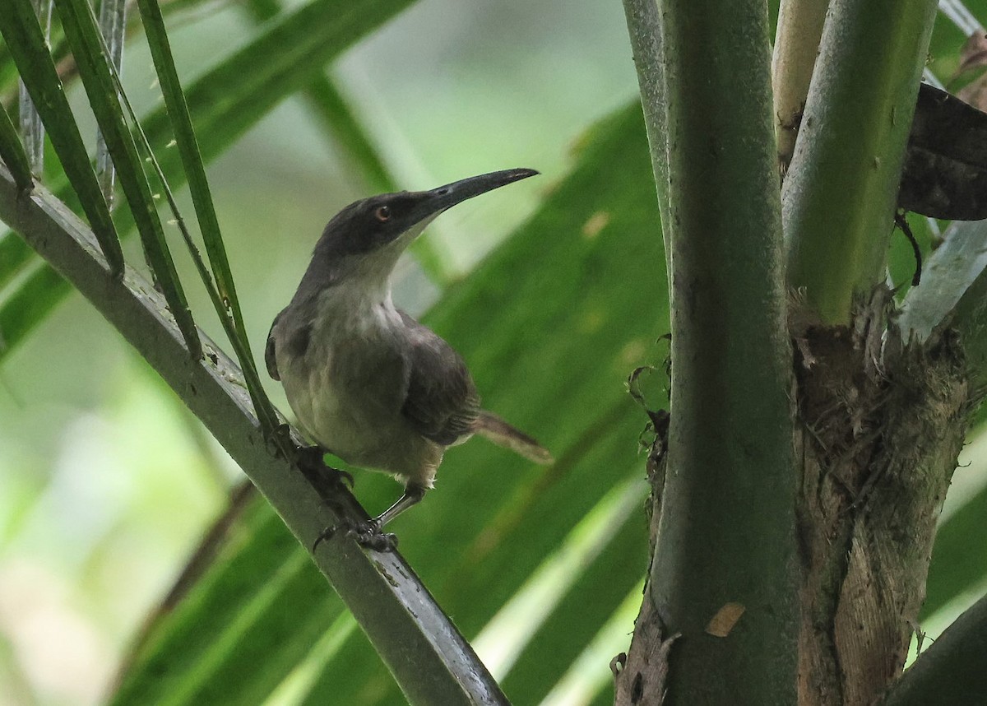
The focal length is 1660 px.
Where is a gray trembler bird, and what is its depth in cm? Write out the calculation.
Pixel: (380, 352)
Opposite edges: (368, 198), (391, 545)
Apparent size = √((391 - 368)² + (545 - 198)²) = 348 px
Actual size ≈ 15.5 cm
Depth = focal length · actual size / apparent size = 1660 · 15.5 / 348 = 73.9 cm
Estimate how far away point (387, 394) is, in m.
0.738
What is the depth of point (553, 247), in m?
0.593
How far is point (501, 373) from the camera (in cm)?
60.4
